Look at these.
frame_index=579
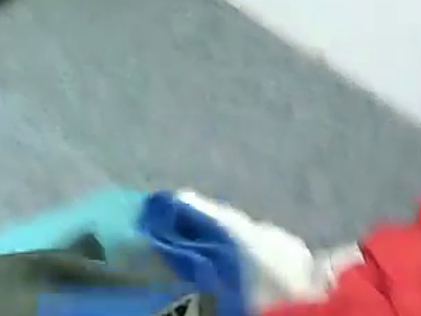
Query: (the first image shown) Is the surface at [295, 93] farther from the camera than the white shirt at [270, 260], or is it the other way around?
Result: the surface at [295, 93]
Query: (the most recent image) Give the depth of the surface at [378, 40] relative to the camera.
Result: 433mm
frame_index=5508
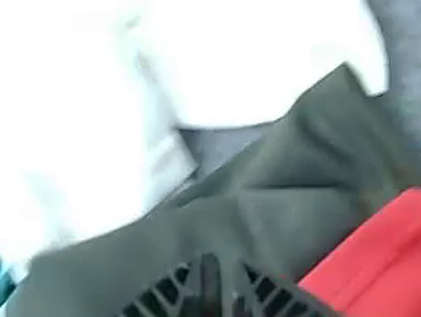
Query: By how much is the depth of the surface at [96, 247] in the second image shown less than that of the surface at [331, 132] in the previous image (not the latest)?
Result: 203mm
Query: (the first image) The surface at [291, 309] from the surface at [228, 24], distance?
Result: 222mm
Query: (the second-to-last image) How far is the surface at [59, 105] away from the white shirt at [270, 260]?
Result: 167mm
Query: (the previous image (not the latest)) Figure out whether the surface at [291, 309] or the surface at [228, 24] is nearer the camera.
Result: the surface at [291, 309]
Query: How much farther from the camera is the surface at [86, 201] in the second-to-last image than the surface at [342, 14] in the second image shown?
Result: 96mm
